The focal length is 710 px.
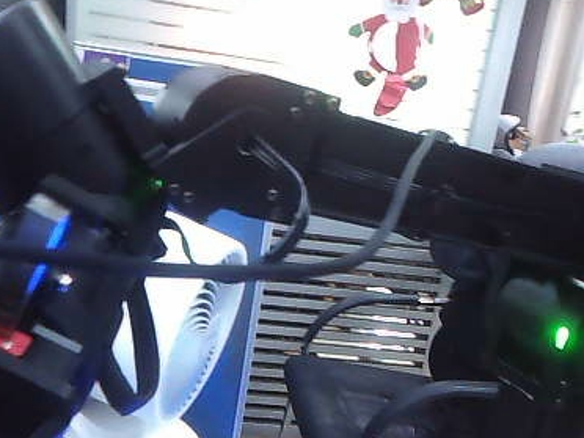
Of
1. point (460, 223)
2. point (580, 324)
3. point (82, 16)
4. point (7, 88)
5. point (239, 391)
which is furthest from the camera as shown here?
point (82, 16)

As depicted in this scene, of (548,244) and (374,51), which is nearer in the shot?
(548,244)

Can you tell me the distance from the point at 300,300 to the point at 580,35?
220.8 centimetres

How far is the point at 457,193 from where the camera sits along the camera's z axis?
0.33 m

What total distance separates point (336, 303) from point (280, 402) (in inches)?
14.90

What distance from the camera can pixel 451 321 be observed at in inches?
66.64

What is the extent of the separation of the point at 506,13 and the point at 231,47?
77.0cm

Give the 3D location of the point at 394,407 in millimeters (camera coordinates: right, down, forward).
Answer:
(206, 380, 1454)

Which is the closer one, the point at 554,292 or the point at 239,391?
the point at 554,292

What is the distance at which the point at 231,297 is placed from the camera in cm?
69.8

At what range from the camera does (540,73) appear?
11.401 ft

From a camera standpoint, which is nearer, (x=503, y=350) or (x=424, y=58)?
(x=503, y=350)

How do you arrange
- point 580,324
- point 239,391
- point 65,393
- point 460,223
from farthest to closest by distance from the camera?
point 239,391 → point 580,324 → point 460,223 → point 65,393

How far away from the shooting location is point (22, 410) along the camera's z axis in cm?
19.5

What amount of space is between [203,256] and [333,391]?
117.7cm

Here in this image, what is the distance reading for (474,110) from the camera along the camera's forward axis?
2079mm

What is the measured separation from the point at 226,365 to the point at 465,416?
3.054ft

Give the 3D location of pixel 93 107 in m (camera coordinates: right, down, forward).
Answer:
(-0.075, -0.042, 0.266)

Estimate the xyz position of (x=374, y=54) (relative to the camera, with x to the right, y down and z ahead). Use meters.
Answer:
(0.229, -0.460, 2.006)

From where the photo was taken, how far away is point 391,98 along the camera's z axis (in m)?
2.04

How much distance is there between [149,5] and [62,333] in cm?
182.1

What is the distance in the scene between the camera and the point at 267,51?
196.4 centimetres

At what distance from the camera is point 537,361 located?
15.35 inches
